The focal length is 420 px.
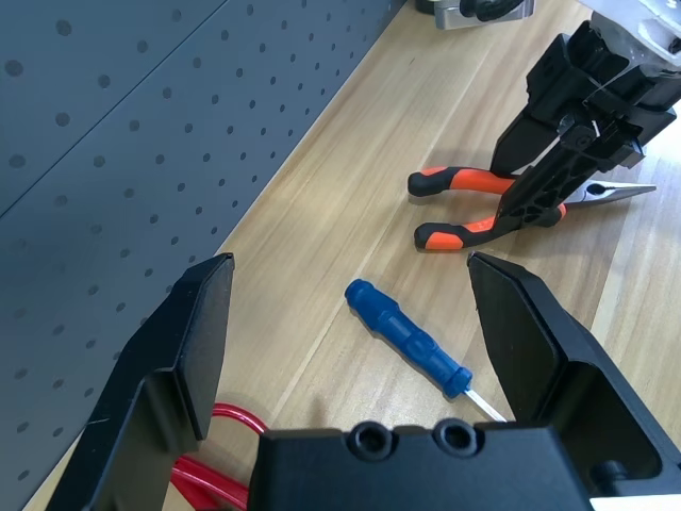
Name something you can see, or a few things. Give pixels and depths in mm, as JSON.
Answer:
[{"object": "red-handled scissors", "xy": [229, 470], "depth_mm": 243}]

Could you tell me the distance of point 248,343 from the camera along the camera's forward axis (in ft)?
0.90

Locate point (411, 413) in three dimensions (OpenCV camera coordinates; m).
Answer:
(0.041, 0.089, 0.241)

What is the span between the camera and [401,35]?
0.40m

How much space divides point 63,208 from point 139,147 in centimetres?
4.7

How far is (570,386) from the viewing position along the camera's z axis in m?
0.08

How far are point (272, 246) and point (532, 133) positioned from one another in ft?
0.60

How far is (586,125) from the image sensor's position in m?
0.20

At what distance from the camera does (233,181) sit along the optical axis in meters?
0.29

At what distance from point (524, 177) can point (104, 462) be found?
250 mm

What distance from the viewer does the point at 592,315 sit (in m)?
0.25

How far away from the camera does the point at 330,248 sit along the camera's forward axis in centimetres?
29.9

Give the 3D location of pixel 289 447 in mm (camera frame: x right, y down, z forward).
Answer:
(-7, 27, 61)

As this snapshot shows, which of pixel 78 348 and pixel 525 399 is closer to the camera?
pixel 525 399

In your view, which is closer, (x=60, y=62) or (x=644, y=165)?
(x=60, y=62)

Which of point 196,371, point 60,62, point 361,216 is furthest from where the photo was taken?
point 361,216

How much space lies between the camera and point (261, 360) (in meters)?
0.27
